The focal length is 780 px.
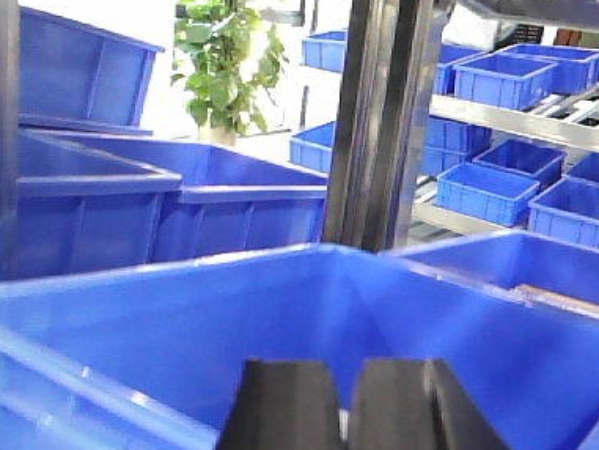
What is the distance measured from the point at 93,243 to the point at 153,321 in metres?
0.27

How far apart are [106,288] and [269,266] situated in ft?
0.61

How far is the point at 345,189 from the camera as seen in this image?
1.07 meters

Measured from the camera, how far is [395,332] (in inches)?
28.61

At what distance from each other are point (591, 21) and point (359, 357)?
57.4 centimetres

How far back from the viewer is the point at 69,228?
756 millimetres

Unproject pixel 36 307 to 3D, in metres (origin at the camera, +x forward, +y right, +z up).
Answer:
(0.465, -0.155, -0.049)

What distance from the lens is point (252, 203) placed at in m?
0.99

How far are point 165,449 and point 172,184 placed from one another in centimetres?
54.8

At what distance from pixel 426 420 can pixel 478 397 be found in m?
0.61

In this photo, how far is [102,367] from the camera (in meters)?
0.52

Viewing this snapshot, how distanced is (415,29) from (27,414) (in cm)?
75.6

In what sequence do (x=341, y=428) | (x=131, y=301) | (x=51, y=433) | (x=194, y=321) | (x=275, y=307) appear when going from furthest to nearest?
(x=275, y=307) → (x=194, y=321) → (x=131, y=301) → (x=51, y=433) → (x=341, y=428)

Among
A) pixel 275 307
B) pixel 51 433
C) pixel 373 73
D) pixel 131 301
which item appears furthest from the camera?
pixel 373 73

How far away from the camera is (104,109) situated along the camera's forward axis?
136.6cm

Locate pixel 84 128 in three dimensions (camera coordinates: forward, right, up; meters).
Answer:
(1.311, -0.361, 0.163)

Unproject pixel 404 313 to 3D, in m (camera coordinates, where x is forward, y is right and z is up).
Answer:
(0.720, 0.098, -0.084)

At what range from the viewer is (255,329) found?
0.67m

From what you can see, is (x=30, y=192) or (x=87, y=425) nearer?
(x=87, y=425)

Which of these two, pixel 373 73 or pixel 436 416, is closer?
pixel 436 416

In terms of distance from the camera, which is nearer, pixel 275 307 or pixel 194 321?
pixel 194 321

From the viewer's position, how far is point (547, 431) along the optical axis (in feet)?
2.13

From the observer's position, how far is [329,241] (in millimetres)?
1097
